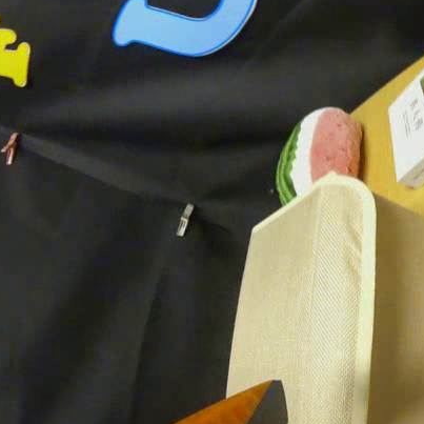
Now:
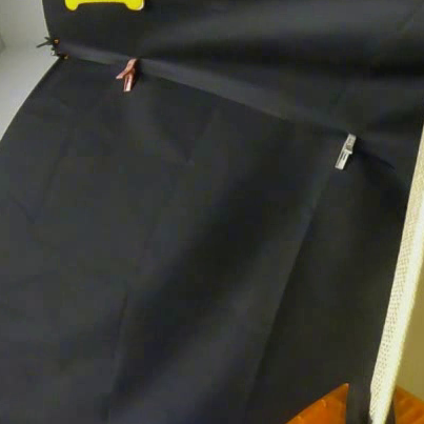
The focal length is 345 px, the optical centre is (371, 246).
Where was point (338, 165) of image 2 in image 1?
[179, 232]
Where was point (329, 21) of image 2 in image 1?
[161, 104]
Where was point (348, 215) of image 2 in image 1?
[189, 274]
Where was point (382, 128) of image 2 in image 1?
[213, 197]
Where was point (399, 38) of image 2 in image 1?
[214, 115]
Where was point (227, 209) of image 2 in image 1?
[88, 273]
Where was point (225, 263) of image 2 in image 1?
[90, 320]
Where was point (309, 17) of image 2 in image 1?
[147, 101]
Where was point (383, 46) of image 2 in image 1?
[203, 123]
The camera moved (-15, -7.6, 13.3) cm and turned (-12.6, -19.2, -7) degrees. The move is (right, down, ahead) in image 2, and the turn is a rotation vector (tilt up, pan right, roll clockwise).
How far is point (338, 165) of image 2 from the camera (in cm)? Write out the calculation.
In image 1: (179, 232)
Lens distortion: too large to triangulate
Depth by eye: about 96.7 cm
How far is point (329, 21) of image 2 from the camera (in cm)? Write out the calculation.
In image 1: (161, 104)
Lens distortion: too large to triangulate
Depth by eye: about 59.9 cm
